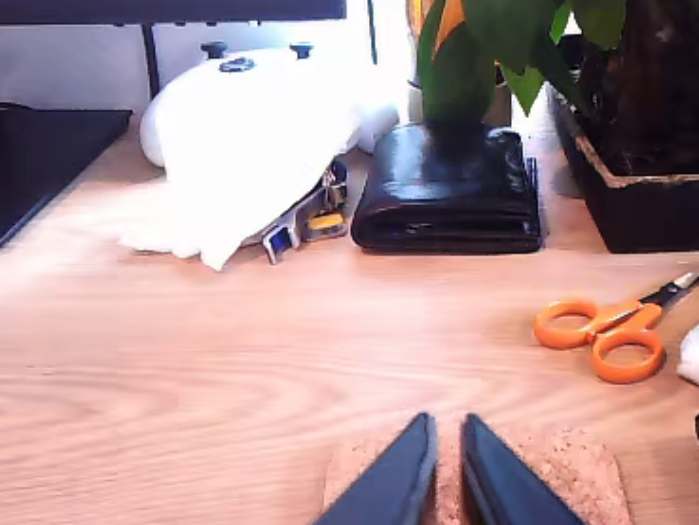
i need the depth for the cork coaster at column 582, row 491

27 centimeters

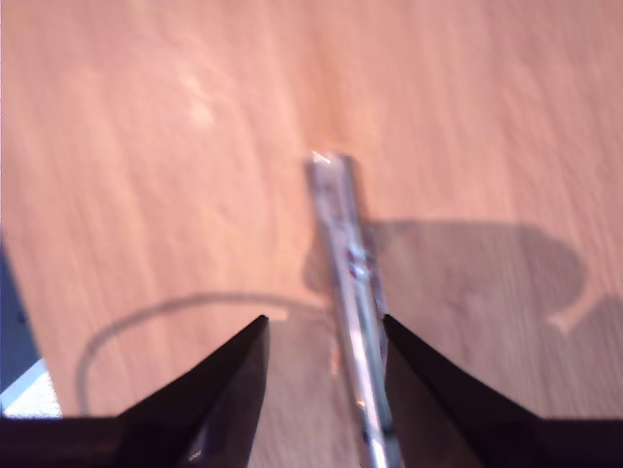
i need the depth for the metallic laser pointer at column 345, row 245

15 centimeters

